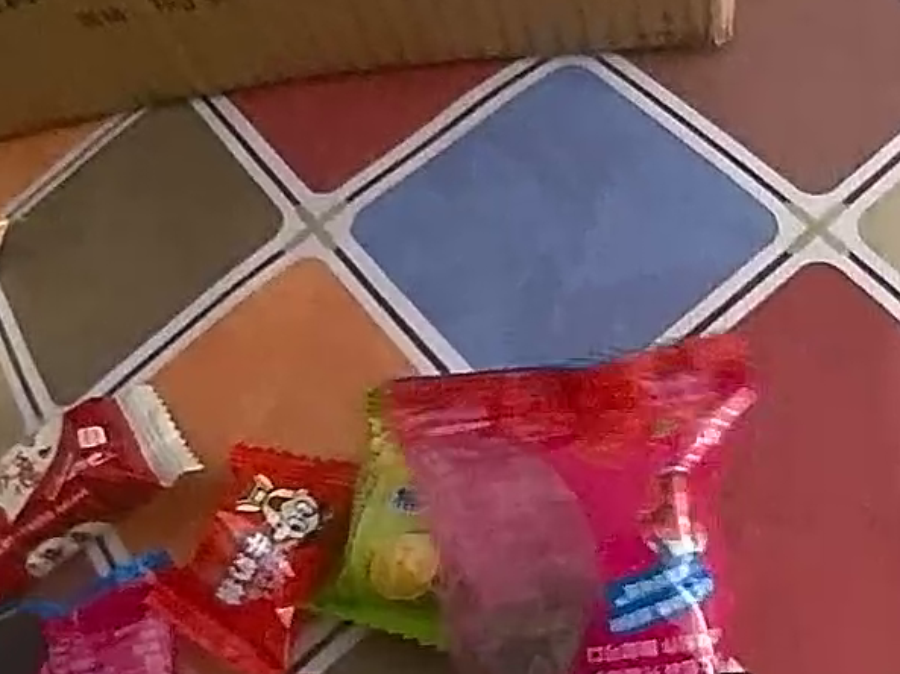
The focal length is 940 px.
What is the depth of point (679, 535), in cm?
12.6
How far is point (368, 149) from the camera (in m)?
0.203
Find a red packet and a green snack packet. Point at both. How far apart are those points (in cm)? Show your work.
Red packet: pixel (237, 601), depth ≈ 15.0 cm
Green snack packet: pixel (389, 566), depth ≈ 14.7 cm
Difference across the image ≈ 2.7 cm
Depth difference = 15.0 - 14.7 = 0.3 cm
Straight-line distance = sqrt(difference across the image^2 + depth difference^2) = sqrt(2.7^2 + 0.3^2) = 2.7 cm
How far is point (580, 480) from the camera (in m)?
0.132
